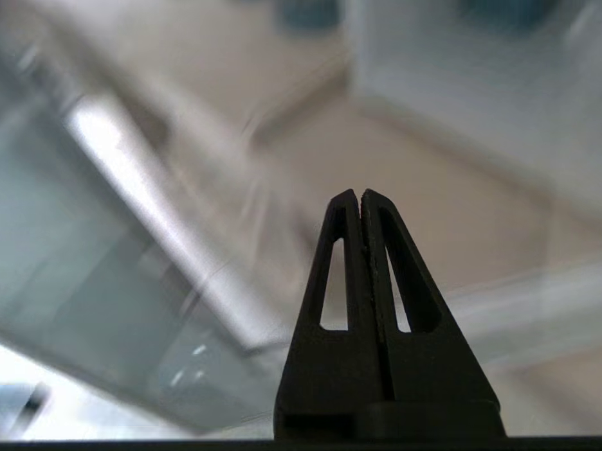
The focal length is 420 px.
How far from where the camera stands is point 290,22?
0.623 m

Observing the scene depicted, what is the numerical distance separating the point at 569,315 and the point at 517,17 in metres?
0.307

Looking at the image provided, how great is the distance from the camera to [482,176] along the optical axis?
396 mm

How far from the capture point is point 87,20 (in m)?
0.866

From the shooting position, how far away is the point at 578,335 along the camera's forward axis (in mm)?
295

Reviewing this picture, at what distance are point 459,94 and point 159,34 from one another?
1.897ft

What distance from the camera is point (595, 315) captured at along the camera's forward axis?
0.982 ft

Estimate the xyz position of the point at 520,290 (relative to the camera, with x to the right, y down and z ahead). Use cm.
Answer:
(17.7, 5.2, 32.5)

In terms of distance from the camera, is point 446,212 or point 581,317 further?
point 446,212

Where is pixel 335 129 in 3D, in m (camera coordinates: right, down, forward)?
(0.041, -0.113, 0.489)

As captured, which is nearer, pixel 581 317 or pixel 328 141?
pixel 581 317

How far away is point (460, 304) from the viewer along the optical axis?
333 millimetres

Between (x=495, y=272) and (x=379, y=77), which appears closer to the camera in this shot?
(x=495, y=272)

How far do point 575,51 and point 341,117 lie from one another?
0.248 m

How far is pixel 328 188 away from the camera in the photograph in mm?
440

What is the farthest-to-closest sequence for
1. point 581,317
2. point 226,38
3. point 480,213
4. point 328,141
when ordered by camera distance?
point 226,38, point 328,141, point 480,213, point 581,317

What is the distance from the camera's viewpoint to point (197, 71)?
64.4cm

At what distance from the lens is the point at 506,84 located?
0.392m

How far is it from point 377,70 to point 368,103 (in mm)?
55

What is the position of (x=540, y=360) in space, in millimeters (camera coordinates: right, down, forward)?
(175, 99, 294)

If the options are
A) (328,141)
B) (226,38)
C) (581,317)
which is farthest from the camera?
(226,38)

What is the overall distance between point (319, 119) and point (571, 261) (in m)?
0.311

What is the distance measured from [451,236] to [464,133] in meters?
0.106
